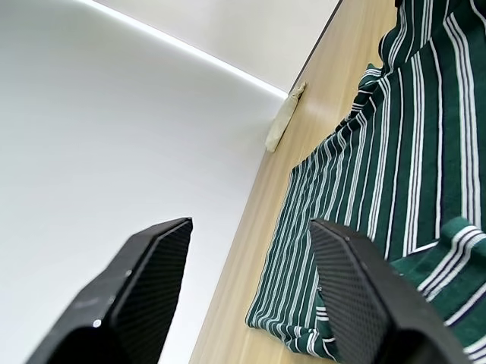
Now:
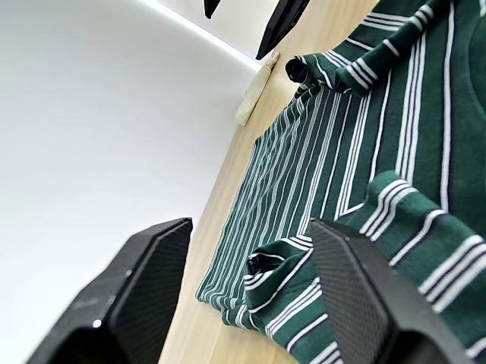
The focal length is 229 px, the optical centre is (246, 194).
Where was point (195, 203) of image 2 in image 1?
[227, 229]
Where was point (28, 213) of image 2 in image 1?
[84, 241]
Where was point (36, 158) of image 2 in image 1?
[92, 191]
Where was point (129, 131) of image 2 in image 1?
[170, 163]
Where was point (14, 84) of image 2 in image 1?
[72, 127]
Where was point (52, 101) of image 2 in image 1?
[105, 141]
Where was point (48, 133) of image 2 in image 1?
[102, 169]
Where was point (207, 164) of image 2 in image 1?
[240, 189]
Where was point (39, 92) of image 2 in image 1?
[94, 133]
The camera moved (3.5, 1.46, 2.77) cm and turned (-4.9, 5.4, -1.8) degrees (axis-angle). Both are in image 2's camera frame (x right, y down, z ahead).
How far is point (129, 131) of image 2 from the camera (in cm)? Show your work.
In image 1: (170, 163)
Lens distortion: small
Corrected for the turn = (170, 163) rotated by (4.9, -5.4, 1.8) degrees = (145, 138)
Shift in x = 145 - 129 = 16 px
Pixels from centre = 145 - 246 = -101 px
Depth = (focal length × move right - pixels from centre × move ahead) / shift = (229 × 3.5 - (-101) × 2.77) / 16 = (801.5 - (-279.77)) / 16 = 1081.27 / 16 = 67.6 cm
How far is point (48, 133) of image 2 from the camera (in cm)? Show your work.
In image 1: (102, 169)
Lens distortion: small
Corrected for the turn = (102, 169) rotated by (4.9, -5.4, 1.8) degrees = (69, 141)
Shift in x = 69 - 48 = 21 px
Pixels from centre = 69 - 246 = -177 px
Depth = (focal length × move right - pixels from centre × move ahead) / shift = (229 × 3.5 - (-177) × 2.77) / 21 = (801.5 - (-490.29)) / 21 = 1291.79 / 21 = 61.5 cm
